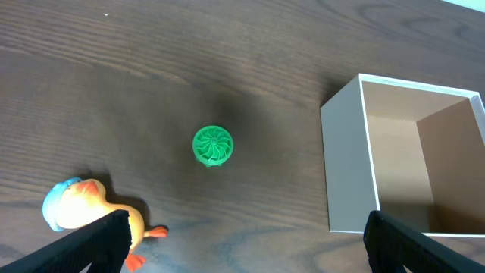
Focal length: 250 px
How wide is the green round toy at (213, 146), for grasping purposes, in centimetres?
5.1cm
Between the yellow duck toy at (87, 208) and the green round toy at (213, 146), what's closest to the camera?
the yellow duck toy
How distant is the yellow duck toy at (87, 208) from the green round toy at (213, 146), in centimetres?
14.8cm
